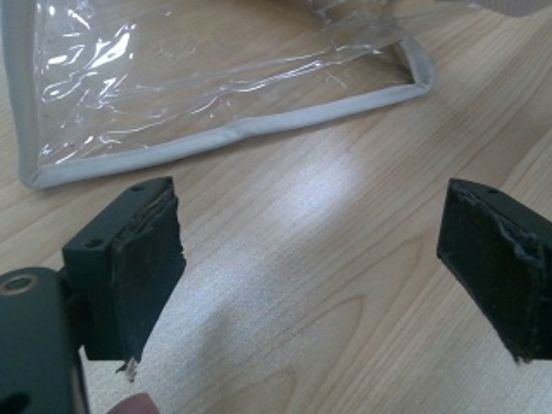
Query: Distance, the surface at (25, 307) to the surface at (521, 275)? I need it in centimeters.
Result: The surface at (25, 307) and the surface at (521, 275) are 9.3 centimeters apart.
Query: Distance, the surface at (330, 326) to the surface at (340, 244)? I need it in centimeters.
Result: The surface at (330, 326) and the surface at (340, 244) are 3.5 centimeters apart.
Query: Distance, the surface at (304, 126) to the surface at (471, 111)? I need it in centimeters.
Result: The surface at (304, 126) and the surface at (471, 111) are 9.4 centimeters apart.
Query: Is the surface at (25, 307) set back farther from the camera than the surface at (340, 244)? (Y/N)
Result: N
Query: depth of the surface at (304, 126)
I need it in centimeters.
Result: Seen from the camera, the surface at (304, 126) lies at a depth of 18.8 centimeters.
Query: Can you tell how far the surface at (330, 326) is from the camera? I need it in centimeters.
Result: The surface at (330, 326) is at a depth of 14.4 centimeters.
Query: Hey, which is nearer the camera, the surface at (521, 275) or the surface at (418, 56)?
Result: Out of the surface at (521, 275) and the surface at (418, 56), closest to the camera is the surface at (521, 275).
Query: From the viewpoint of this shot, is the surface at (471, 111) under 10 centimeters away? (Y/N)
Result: N
